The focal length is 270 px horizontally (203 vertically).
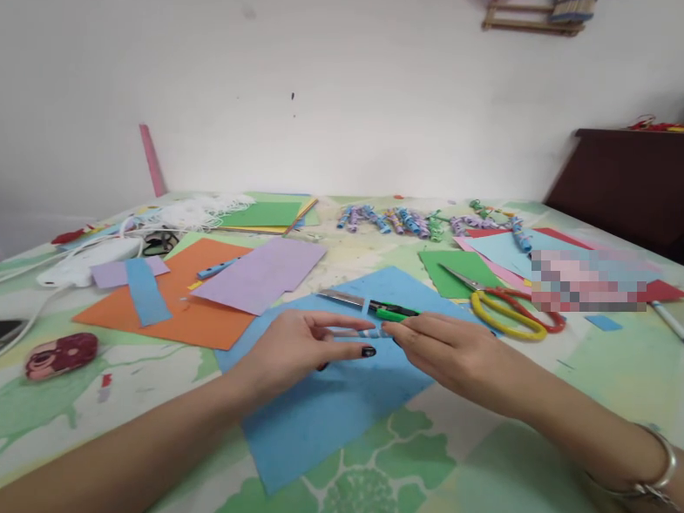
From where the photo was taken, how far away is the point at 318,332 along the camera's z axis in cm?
26.3

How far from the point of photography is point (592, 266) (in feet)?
1.53

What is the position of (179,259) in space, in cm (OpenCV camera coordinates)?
(-28.0, 0.6, 47.5)

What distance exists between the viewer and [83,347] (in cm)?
30.2

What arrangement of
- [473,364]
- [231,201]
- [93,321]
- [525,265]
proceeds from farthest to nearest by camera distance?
[231,201], [525,265], [93,321], [473,364]

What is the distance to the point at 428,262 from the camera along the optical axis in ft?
1.63

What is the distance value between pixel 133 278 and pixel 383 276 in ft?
1.26

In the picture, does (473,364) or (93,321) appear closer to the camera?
(473,364)

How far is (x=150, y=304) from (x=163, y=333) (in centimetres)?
7.2

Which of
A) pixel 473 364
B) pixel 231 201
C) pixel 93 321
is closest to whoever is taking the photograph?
pixel 473 364

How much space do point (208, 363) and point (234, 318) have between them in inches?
2.79

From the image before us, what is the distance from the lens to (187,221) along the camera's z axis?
586 mm

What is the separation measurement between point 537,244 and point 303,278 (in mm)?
468

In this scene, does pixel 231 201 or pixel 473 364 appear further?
pixel 231 201

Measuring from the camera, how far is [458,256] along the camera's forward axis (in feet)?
1.69

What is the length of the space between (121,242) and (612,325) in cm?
78.6

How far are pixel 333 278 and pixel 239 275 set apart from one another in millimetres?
146

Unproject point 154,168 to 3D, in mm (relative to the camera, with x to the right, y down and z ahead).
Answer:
(-579, -364, 820)

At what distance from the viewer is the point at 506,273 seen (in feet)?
1.55

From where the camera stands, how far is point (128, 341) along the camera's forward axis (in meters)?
0.33

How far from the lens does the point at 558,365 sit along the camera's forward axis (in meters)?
0.31

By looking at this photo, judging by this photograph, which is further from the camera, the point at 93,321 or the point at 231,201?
the point at 231,201

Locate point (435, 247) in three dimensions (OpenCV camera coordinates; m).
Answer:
(0.187, -0.024, 0.547)
